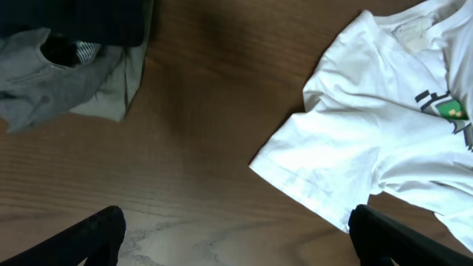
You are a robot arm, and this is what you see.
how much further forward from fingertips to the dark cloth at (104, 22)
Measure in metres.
0.158 metres

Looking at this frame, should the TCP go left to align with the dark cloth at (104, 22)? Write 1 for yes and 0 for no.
1

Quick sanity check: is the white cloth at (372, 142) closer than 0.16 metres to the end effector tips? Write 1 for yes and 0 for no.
0

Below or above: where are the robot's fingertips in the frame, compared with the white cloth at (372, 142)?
below

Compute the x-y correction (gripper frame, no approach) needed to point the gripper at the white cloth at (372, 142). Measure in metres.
right 0.199 metres, down 0.097 metres

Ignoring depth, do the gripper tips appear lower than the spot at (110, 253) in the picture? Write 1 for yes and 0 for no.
0

